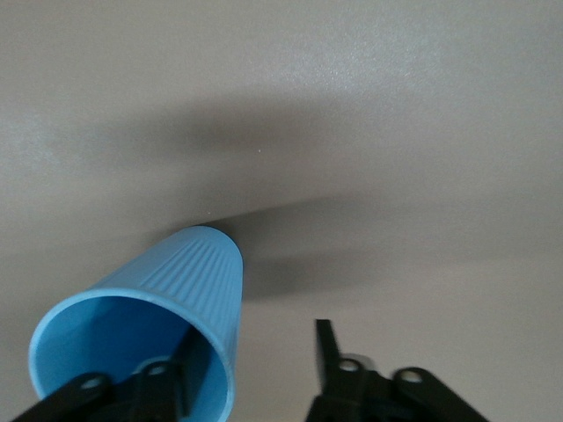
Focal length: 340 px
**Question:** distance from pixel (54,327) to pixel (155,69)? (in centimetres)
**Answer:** ~15.0 cm

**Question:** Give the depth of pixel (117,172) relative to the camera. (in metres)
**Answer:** 0.224 m.

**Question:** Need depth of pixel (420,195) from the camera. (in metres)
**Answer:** Estimated at 0.220 m.

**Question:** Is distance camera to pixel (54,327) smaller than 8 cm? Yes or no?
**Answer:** No.

